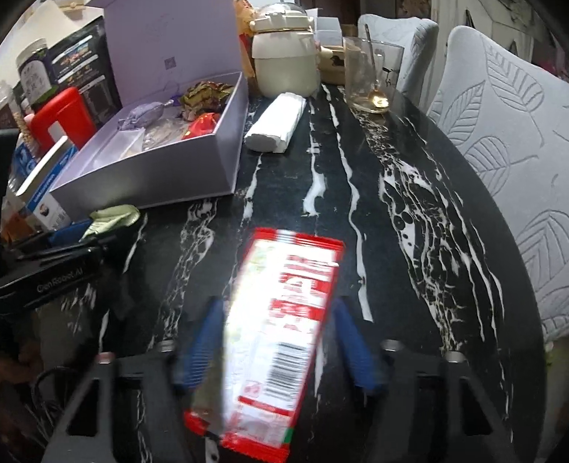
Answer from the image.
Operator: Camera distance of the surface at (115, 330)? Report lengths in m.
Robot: 0.119
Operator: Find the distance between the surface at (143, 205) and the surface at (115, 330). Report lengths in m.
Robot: 0.119
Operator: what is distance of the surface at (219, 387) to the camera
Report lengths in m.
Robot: 0.095
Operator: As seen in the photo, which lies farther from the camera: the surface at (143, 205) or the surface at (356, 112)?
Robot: surface at (356, 112)
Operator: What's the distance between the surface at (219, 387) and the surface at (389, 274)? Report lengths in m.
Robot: 0.122
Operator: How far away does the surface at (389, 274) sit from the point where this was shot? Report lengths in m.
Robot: 0.135
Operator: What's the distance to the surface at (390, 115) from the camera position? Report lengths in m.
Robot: 0.279
